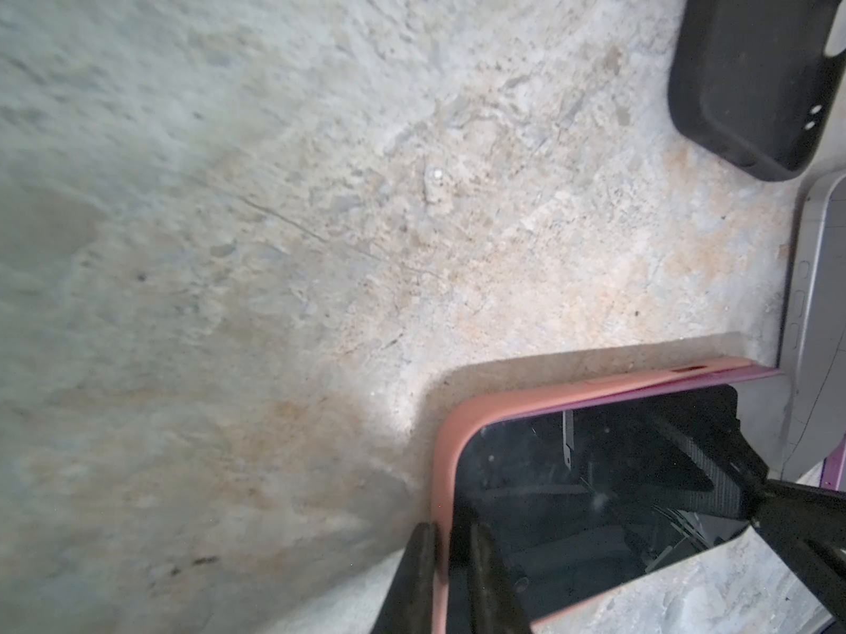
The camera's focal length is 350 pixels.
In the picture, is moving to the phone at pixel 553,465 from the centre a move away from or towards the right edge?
Towards
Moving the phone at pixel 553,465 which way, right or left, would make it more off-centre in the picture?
Right
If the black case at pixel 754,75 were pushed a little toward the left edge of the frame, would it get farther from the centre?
No
